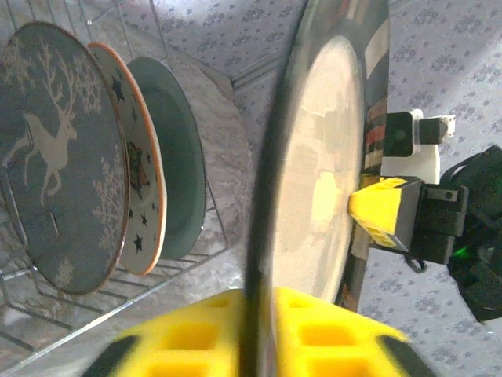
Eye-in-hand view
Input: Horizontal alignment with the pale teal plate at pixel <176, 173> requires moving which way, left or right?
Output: Should be left.
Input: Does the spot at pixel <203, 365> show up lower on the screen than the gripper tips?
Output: Yes.
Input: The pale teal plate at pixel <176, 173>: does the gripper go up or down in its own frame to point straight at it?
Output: Move down.
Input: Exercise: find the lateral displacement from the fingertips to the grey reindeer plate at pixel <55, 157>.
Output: From here, 6.9 inches left.
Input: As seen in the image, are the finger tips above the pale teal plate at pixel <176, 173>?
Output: No.
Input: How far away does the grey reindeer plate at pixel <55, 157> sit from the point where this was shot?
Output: About 10.3 inches.
